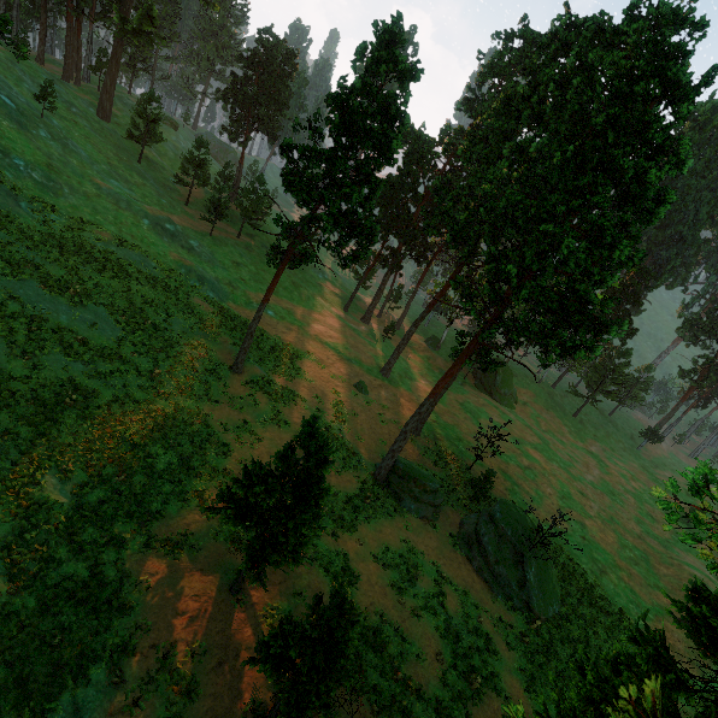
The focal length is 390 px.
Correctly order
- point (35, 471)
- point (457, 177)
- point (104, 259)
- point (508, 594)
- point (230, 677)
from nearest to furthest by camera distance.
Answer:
point (230, 677), point (35, 471), point (508, 594), point (104, 259), point (457, 177)

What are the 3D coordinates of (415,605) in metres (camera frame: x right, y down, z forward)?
(2.95, 13.06, 20.84)

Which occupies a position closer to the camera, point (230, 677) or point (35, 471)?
point (230, 677)

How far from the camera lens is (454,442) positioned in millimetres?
40381

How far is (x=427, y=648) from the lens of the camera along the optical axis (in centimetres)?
1899

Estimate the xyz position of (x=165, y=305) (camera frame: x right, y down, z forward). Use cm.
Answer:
(-1525, -425, 3000)

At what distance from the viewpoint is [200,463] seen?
71.6ft

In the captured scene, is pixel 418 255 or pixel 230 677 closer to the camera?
pixel 230 677

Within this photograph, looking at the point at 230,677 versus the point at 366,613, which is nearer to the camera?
the point at 230,677

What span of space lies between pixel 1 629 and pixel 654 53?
3509 cm

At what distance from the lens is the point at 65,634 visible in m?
12.6

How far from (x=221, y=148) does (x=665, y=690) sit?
90998 millimetres

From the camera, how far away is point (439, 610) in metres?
21.7

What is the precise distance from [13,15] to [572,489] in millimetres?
102745

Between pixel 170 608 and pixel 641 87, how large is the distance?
102 feet

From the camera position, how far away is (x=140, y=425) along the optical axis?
20706 mm

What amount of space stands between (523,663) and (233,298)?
3707 centimetres

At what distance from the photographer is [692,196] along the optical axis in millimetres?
65018

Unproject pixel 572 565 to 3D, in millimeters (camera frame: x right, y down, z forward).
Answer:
(17069, 16485, 31522)

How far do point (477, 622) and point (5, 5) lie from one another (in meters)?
94.7

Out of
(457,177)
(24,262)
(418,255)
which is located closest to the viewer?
(24,262)

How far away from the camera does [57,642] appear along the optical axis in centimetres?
1225

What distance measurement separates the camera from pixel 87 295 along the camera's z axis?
24850mm
